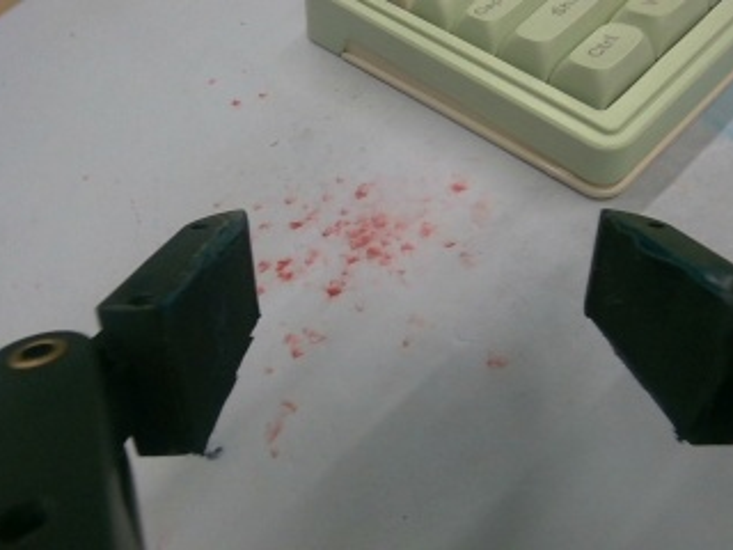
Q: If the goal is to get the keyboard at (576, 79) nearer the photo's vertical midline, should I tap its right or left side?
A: right
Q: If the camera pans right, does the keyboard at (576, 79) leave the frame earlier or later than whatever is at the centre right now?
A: later
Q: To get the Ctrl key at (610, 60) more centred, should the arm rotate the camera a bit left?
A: no
